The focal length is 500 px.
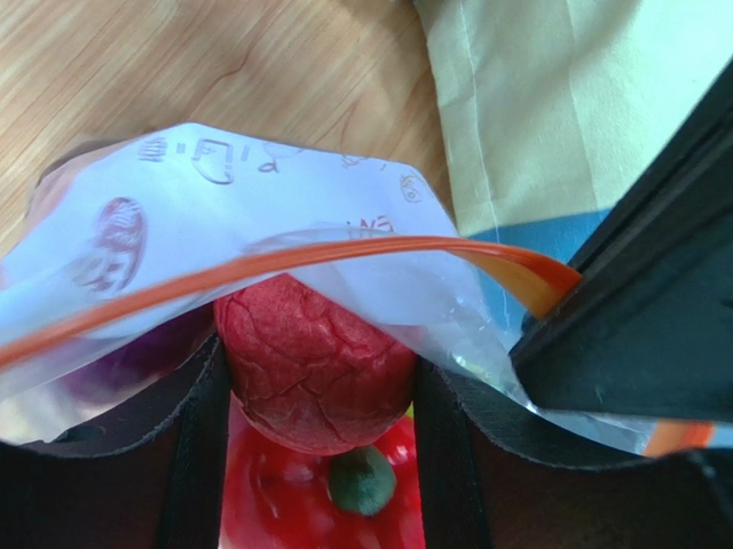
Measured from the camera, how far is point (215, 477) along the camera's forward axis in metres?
0.11

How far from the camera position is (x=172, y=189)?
101mm

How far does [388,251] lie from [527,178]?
0.560 feet

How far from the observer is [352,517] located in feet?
0.48

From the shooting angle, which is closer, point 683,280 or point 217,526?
point 683,280

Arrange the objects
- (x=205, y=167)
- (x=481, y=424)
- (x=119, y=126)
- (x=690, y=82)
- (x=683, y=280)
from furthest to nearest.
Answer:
(x=119, y=126) → (x=690, y=82) → (x=205, y=167) → (x=481, y=424) → (x=683, y=280)

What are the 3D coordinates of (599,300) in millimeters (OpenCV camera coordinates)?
(30, 3, 67)

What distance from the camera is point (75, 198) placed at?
3.93 inches

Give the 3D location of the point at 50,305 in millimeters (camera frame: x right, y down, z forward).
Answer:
(-62, 6, 92)

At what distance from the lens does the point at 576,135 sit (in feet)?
0.73

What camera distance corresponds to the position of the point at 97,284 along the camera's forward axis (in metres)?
0.09

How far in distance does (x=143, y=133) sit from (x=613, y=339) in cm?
24.4

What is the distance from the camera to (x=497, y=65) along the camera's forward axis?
0.24m

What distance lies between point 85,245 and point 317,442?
0.238ft

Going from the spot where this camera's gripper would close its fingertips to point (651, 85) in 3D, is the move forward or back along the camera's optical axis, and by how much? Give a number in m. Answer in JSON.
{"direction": "forward", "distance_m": 0.057}

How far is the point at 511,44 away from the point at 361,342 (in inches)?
6.91

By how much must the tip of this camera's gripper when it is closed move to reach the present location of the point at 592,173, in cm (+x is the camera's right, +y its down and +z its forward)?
(11.4, -6.6, 8.3)

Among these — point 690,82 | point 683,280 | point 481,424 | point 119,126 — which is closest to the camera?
point 683,280

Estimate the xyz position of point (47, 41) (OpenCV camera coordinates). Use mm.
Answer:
(-154, -112, 226)

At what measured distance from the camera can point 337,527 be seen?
0.14m

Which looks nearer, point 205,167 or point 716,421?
point 716,421

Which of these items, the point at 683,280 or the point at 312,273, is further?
the point at 312,273

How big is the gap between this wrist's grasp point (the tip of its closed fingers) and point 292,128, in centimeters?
16.4

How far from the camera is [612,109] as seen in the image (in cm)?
21.2

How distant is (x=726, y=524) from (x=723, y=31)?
0.23 metres

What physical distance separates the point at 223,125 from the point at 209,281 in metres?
0.19

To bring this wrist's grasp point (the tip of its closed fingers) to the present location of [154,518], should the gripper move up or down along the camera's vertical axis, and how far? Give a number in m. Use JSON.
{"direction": "down", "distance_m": 0.017}
